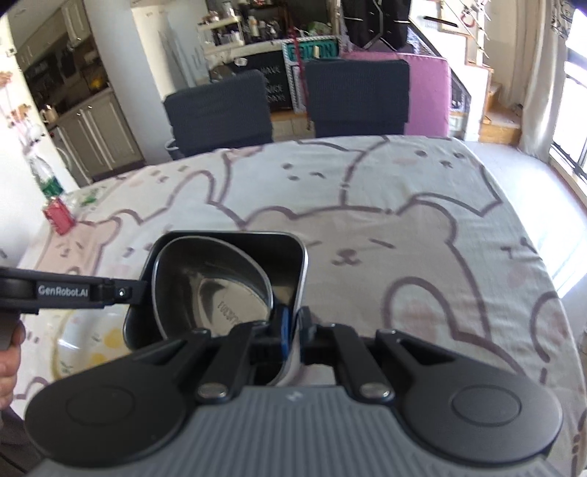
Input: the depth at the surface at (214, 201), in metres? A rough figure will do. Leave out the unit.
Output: 0.50
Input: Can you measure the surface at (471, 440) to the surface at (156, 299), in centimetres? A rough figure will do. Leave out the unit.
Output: 20
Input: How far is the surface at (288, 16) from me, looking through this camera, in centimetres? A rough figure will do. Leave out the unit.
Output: 155
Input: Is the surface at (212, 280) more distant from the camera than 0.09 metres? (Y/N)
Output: Y
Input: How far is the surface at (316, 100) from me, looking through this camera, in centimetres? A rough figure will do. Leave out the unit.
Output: 93
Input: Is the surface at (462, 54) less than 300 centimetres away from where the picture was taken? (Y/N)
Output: Y
